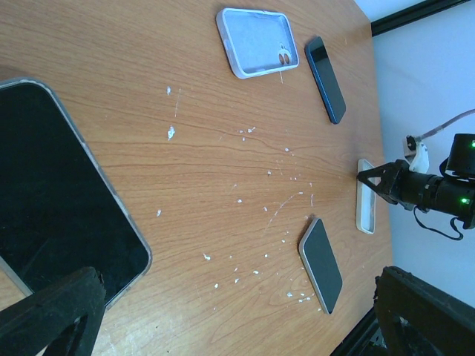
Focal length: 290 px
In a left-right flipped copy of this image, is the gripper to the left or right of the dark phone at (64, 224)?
left
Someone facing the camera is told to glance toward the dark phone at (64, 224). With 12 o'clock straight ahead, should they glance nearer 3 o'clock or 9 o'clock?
3 o'clock
